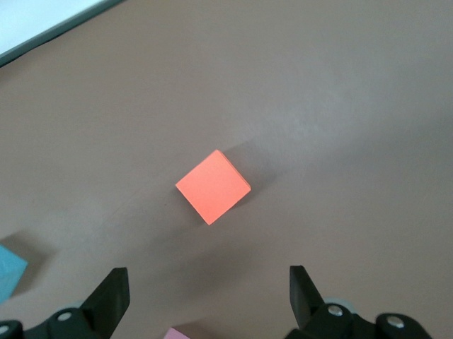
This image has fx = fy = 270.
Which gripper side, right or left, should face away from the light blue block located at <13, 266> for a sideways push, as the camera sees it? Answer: Right.
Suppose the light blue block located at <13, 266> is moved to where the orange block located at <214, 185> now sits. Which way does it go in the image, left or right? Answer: Right.
